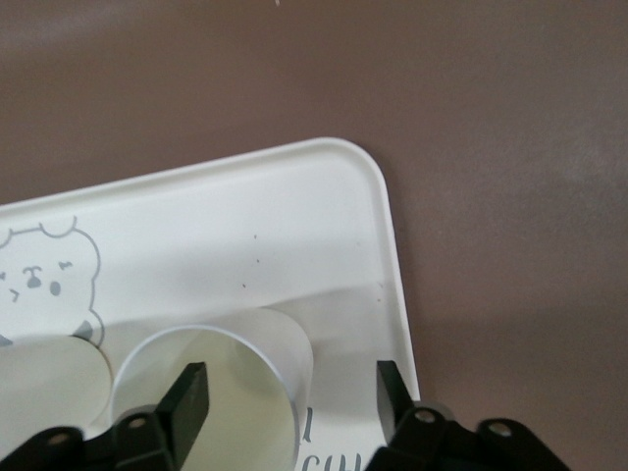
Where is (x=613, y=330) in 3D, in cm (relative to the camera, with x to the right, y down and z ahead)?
(15.4, 4.8, 19.4)

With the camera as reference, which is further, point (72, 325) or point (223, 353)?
point (72, 325)

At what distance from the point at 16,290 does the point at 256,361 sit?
0.18m

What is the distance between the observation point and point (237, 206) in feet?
0.74

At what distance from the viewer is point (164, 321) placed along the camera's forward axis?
23.8 centimetres

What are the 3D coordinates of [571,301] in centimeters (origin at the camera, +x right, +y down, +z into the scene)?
(13.4, 3.4, 19.8)

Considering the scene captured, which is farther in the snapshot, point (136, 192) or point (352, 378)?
point (136, 192)

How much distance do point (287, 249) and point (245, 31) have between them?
133 millimetres

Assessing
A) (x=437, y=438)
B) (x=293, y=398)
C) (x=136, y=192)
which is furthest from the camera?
(x=136, y=192)

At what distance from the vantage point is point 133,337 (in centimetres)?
24.2

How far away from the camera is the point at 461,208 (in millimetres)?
207

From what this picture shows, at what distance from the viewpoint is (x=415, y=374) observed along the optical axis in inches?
8.09

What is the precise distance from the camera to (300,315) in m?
0.22

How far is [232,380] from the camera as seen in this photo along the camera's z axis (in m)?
0.22

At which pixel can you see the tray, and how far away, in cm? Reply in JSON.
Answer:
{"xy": [246, 226], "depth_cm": 22.6}

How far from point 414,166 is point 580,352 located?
13.1 cm

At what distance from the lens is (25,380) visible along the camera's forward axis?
0.18 metres

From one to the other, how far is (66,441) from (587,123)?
0.26m
